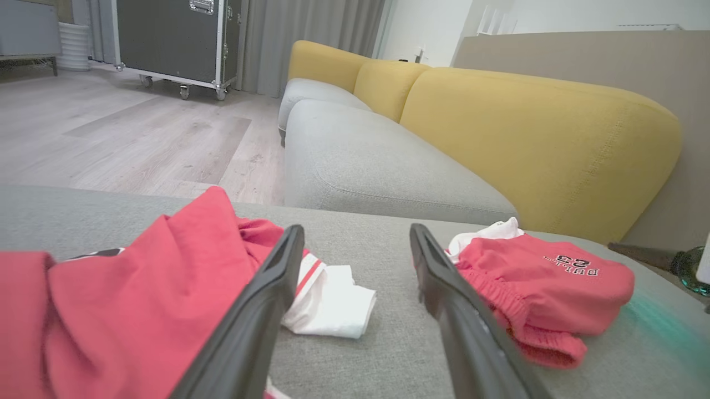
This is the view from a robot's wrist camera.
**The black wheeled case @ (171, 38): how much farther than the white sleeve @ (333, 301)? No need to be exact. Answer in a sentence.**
The black wheeled case @ (171, 38) is farther from the camera than the white sleeve @ (333, 301) by 1.7 m.

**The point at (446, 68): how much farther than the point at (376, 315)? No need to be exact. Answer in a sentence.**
The point at (446, 68) is farther from the camera than the point at (376, 315) by 1.1 m.

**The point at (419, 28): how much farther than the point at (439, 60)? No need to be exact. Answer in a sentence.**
The point at (419, 28) is farther from the camera than the point at (439, 60) by 0.3 m.

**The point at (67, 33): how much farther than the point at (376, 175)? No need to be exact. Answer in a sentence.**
The point at (67, 33) is farther from the camera than the point at (376, 175) by 1.3 m.

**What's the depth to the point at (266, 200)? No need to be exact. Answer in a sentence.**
The distance between the lens and the point at (266, 200) is 1.1 m.

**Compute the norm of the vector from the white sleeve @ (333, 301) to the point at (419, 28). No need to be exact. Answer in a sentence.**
The estimated distance from the point at (419, 28) to the white sleeve @ (333, 301) is 2.5 m.

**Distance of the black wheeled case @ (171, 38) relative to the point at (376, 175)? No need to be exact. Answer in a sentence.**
The distance from the point at (376, 175) to the black wheeled case @ (171, 38) is 2.2 m.

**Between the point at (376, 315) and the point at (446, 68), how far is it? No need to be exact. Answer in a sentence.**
The distance from the point at (446, 68) to the point at (376, 315) is 1.4 m.

